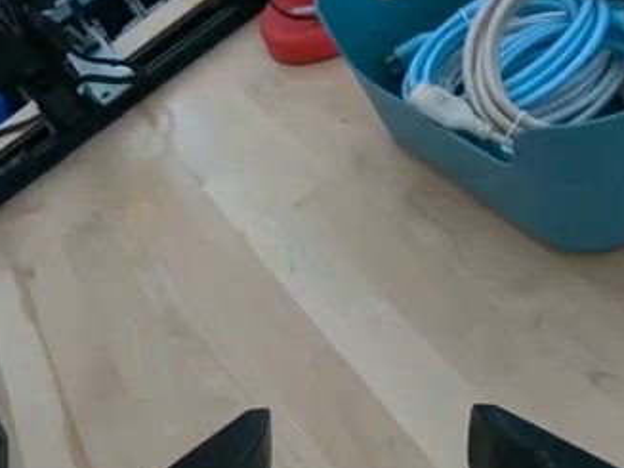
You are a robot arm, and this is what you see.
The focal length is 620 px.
Input: How far left or right should I steer the arm to line up with the blue bin at (592, 92)?
Output: 0.165 m to the right
Input: For the gripper to line up with the blue bin at (592, 92), what vertical move in the end effector's frame is needed?
Output: 0.057 m up
Input: What's the depth of the blue bin at (592, 92) in this frame?
Output: roughly 0.381 m
